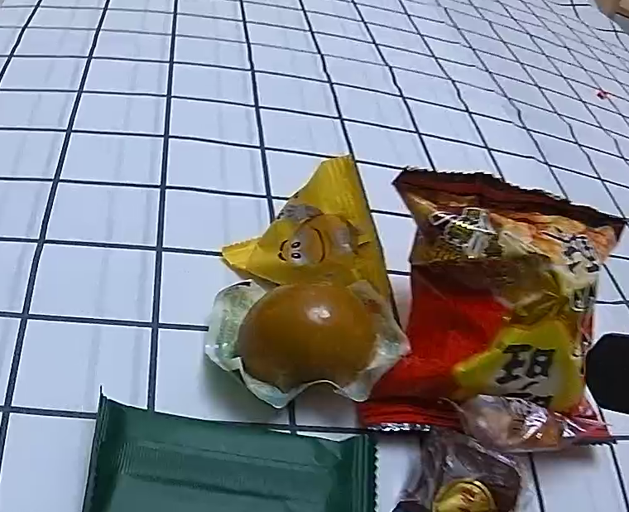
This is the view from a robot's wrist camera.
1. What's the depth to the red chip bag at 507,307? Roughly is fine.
0.20 m.
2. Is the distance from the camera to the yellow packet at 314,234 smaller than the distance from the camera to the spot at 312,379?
No.
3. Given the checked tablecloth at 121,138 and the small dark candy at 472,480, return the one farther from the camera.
The checked tablecloth.
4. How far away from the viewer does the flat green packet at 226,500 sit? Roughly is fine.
0.17 m.
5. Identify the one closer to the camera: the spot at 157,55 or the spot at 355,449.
The spot at 355,449.
